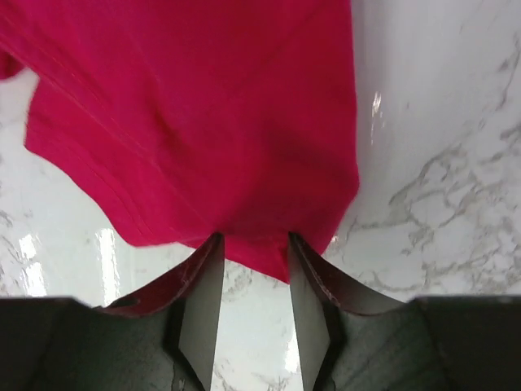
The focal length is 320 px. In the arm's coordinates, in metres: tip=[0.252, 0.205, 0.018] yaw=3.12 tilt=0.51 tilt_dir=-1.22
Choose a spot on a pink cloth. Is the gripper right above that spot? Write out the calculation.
Pink cloth: at (199, 116)
Going straight down, the gripper lands at: (254, 240)
Error right in the image ≈ -0.020 m
Error up in the image ≈ 0.058 m
Image right, in the arm's axes = (cos(yaw), sin(yaw)) = (cos(3.12), sin(3.12)) = (-1.000, 0.022)
Image up, in the arm's axes = (-sin(yaw), cos(yaw)) = (-0.022, -1.000)
Move = error right · image right + error up · image up = -0.020 · (-1.000, 0.022) + 0.058 · (-0.022, -1.000) = (0.019, -0.058) m
Target = tip + move = (0.252, 0.205) + (0.019, -0.058) = (0.271, 0.147) m
Distance to move = √(0.019² + (-0.058)²) = 0.061 m
Lined up (within 0.02 m)? 0.061 ≥ 0.02, so no
